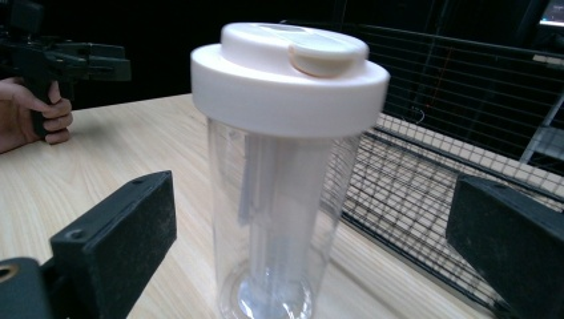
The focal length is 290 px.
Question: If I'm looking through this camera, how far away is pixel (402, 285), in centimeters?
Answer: 23.0 centimeters

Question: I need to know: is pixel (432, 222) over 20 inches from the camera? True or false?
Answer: false

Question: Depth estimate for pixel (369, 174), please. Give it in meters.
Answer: 0.376 meters

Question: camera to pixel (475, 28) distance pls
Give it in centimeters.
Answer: 141.5 centimeters

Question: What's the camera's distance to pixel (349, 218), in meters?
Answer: 0.286 meters

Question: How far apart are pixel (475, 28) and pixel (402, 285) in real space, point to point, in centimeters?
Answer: 164.4 centimeters

